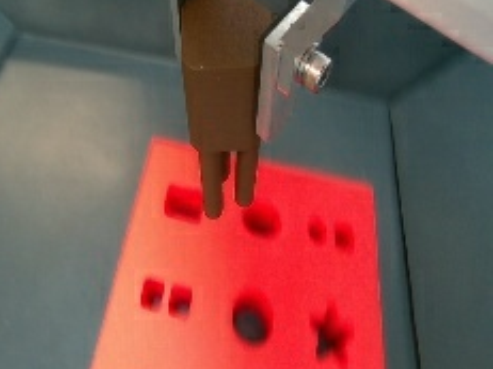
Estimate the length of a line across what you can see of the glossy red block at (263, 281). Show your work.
Real span ≈ 23.2 cm
Edges: (114, 281), (378, 281)
Apparent span = 378 - 114 = 264 px
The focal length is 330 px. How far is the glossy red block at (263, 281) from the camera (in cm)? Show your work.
Depth = focal length · real span / apparent span = 330 · 23.2 / 264 = 29.0 cm
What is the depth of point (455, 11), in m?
0.06
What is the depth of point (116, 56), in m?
0.47
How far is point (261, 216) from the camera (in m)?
0.34
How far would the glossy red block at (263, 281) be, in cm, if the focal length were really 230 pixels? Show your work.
Depth = focal length · real span / apparent span = 230 · 23.2 / 264 = 20.2 cm
